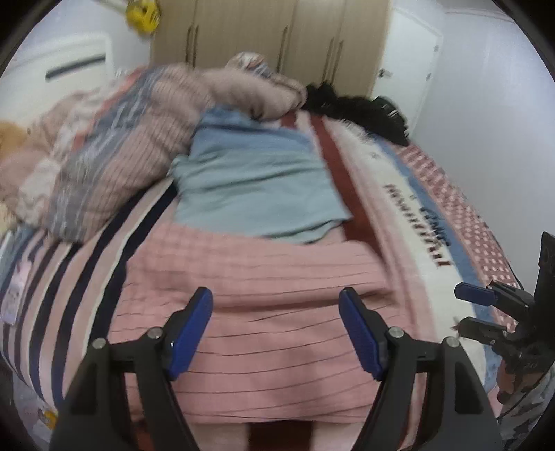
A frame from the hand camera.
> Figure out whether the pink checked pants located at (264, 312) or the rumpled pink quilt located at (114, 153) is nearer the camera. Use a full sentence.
Comparing the rumpled pink quilt located at (114, 153) and the pink checked pants located at (264, 312), the smaller distance from the camera belongs to the pink checked pants.
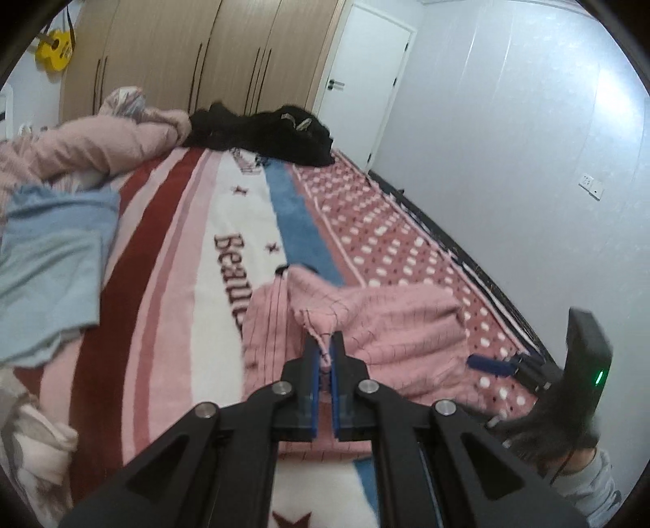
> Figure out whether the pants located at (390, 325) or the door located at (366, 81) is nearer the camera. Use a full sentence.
Comparing the door located at (366, 81) and the pants located at (390, 325), the smaller distance from the camera belongs to the pants.
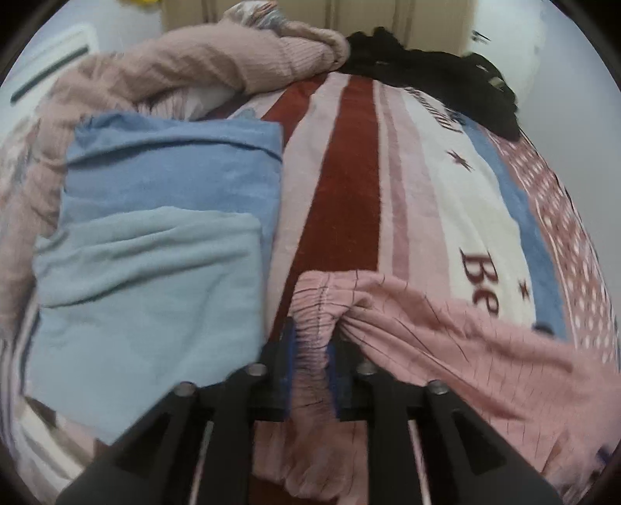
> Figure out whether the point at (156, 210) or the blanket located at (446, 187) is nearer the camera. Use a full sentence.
Comparing the blanket located at (446, 187) and the point at (156, 210), the smaller distance from the camera belongs to the point at (156, 210).
